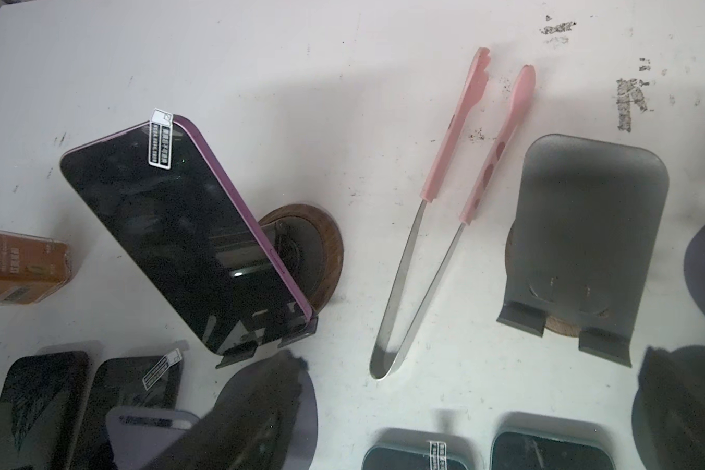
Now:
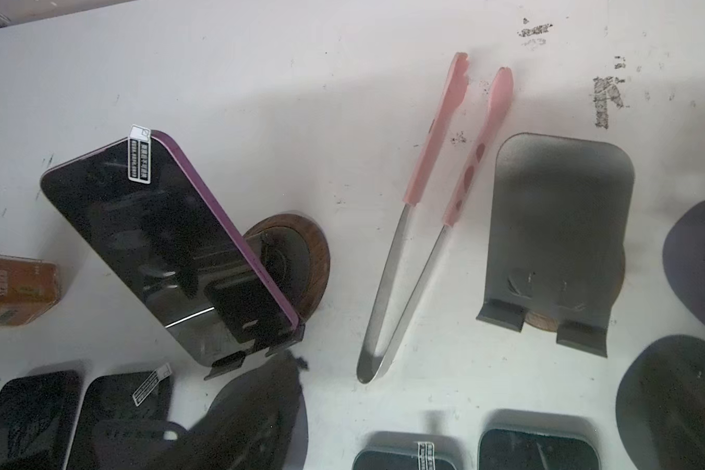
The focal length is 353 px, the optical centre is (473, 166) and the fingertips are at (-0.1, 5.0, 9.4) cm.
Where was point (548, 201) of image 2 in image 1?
[574, 204]
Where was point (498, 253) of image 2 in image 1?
[521, 255]
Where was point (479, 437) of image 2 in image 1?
[492, 439]
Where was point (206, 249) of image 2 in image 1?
[221, 236]
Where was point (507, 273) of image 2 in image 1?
[528, 276]
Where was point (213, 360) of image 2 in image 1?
[224, 349]
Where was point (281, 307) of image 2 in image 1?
[295, 298]
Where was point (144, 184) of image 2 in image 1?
[164, 169]
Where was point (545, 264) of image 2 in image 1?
[568, 268]
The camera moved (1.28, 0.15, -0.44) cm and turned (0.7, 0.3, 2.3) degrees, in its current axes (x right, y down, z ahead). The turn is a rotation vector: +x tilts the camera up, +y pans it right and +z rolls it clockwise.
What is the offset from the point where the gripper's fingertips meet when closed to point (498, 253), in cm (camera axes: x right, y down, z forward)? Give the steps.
Match in image 1: (521, 255)
Lens distortion: small
Without the rotation = (521, 255) rotated by (-0.7, -0.3, -2.3) degrees = (523, 258)
Shift in x = 523 - 498 = 25 px
Pixels from centre = 523 - 473 = 50 px
Depth = (focal length * move right - pixels from centre * move ahead) / shift = (353 * 1.28 - 50 * (-0.44)) / 25 = (451.84 - (-22)) / 25 = 473.84 / 25 = 19.0 cm
Right of the camera: about 1.4 cm
Down from the camera: about 4.4 cm
Offset = (right, down, depth) - fingertips = (1.4, 4.4, 19.0) - (-0.1, 5.0, 9.4) = (1.5, -0.6, 9.6) cm
Between the fingers? no
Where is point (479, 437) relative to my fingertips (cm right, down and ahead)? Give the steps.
Match in image 1: (492, 439)
Lens distortion: small
Without the rotation = (492, 439) rotated by (-0.7, -0.3, -2.3) degrees = (501, 445)
Shift in x = 501 - 479 = 22 px
Pixels from centre = 501 - 473 = 28 px
Depth = (focal length * move right - pixels from centre * move ahead) / shift = (353 * 1.28 - 28 * (-0.44)) / 22 = (451.84 - (-12.32)) / 22 = 464.16 / 22 = 21.1 cm
Right of the camera: about 0.4 cm
Down from the camera: about 15.2 cm
Offset = (right, down, depth) - fingertips = (0.4, 15.2, 21.1) - (-0.1, 5.0, 9.4) = (0.5, 10.2, 11.7) cm
Between the fingers? no
